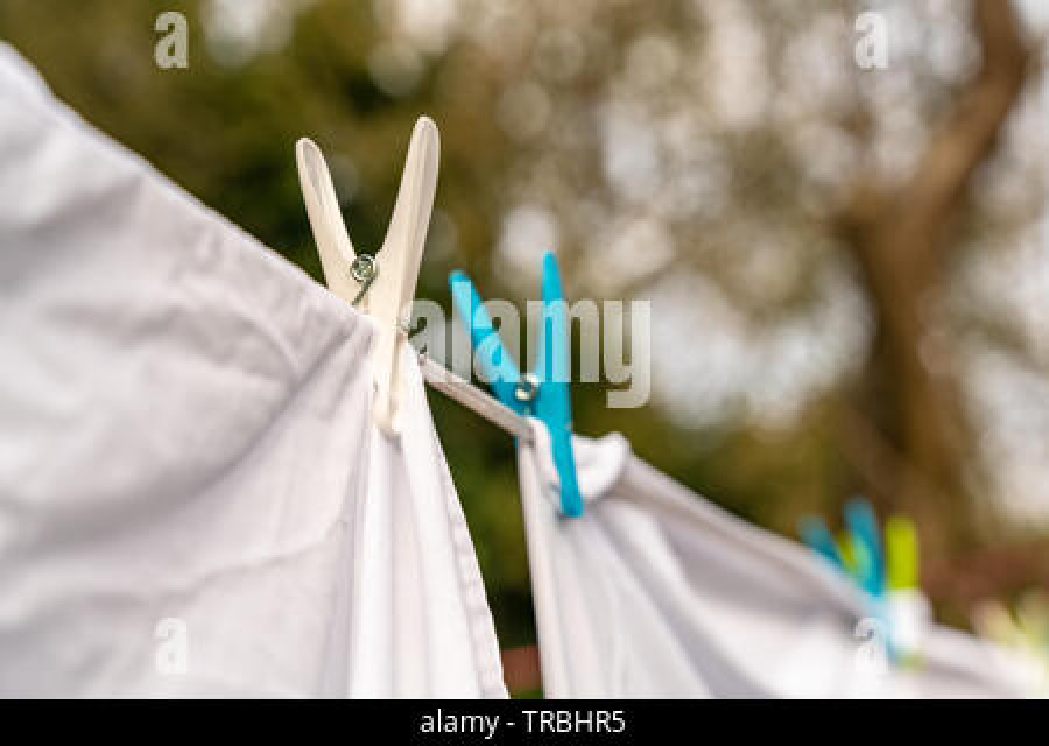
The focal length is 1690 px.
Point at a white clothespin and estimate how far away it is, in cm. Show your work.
Location: (388, 264)
Edges: (388, 434), (416, 122)
Size in pixels = √((416 − 388)² + (434 − 122)²) = 313 px
Actual size ≈ 8.1 cm
Distance = focal length × actual size ÷ size in pixels = 1690 × 8.1 ÷ 313 = 43.7 cm
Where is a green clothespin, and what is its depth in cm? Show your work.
Location: (900, 553)
Edges: (900, 516), (903, 588)
Size in pixels = √((903 − 900)² + (588 − 516)²) = 72 px
Actual size ≈ 3.4 cm
Distance = focal length × actual size ÷ size in pixels = 1690 × 3.4 ÷ 72 = 79.8 cm
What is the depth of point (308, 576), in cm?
39.9
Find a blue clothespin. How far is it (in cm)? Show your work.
Location: (537, 383)
Edges: (462, 273), (581, 514)
Size in pixels = √((581 − 462)² + (514 − 273)²) = 269 px
Actual size ≈ 8.0 cm
Distance = focal length × actual size ÷ size in pixels = 1690 × 8.0 ÷ 269 = 50.3 cm
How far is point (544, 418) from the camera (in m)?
0.507
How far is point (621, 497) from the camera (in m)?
0.575
